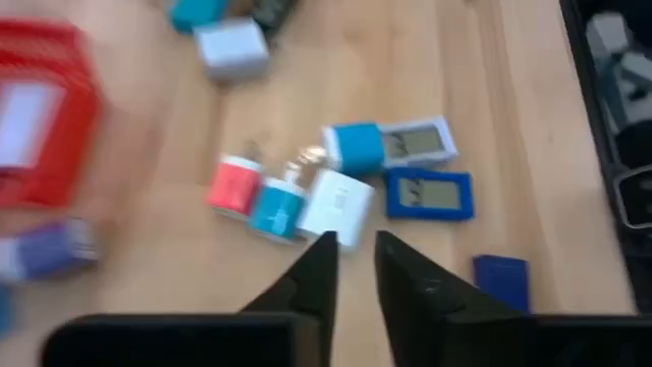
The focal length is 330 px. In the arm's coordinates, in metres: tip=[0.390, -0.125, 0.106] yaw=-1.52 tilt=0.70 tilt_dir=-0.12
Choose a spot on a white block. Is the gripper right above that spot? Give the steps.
White block: at (340, 207)
Where the gripper would land: (320, 275)
Error right in the image ≈ 0.010 m
Error up in the image ≈ 0.040 m
Image right, in the arm's axes = (cos(yaw), sin(yaw)) = (cos(-1.52), sin(-1.52)) = (0.051, -0.999)
Image up, in the arm's axes = (-sin(yaw), cos(yaw)) = (0.999, 0.051)
Move = error right · image right + error up · image up = 0.010 · (0.051, -0.999) + 0.040 · (0.999, 0.051) = (0.040, -0.008) m
Target = tip + move = (0.390, -0.125) + (0.040, -0.008) = (0.430, -0.133) m
Distance to move = √(0.040² + (-0.008)²) = 0.041 m
Lined up (within 0.02 m)? 0.041 ≥ 0.02, so no
